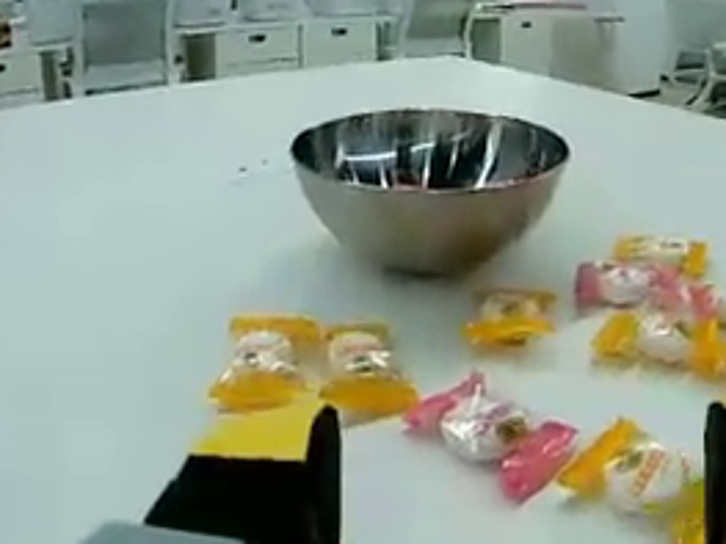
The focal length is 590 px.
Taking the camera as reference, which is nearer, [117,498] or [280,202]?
[117,498]

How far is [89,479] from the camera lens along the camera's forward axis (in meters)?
0.253

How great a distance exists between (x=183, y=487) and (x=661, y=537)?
0.658 feet

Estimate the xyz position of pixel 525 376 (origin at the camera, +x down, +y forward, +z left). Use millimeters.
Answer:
(60, 312, -86)

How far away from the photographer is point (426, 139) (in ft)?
1.529

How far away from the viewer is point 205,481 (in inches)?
3.52

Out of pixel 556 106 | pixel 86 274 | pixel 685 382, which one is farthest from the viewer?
pixel 556 106

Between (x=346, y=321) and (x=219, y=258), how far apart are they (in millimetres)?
137

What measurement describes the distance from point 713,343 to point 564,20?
359.6cm

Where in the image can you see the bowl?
[426, 189]

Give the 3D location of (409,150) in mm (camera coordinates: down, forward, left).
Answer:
(-97, 461, -37)

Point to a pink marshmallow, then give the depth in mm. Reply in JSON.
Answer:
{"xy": [484, 426], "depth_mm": 257}

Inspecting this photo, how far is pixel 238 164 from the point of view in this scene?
0.654m

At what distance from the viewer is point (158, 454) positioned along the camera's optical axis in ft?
0.892

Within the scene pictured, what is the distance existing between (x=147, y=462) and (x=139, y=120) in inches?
27.87

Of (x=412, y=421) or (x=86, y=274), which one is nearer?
(x=412, y=421)

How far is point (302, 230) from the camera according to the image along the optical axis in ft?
1.628

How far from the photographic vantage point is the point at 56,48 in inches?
78.40

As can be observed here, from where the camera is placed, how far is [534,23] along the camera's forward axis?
300.6 cm
